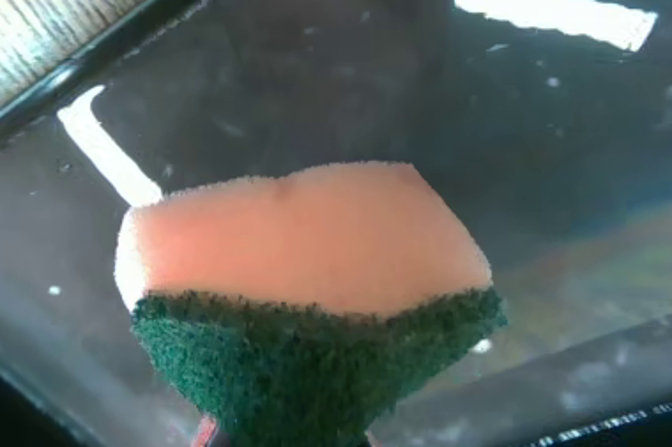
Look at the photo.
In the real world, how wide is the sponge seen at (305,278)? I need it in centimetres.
My estimate is 4.2cm.

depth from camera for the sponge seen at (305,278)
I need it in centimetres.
6.6cm from the camera.

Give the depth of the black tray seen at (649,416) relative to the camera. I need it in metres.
It's roughly 0.176m from the lens.

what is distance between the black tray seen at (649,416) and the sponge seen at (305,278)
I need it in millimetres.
The distance is about 166mm.

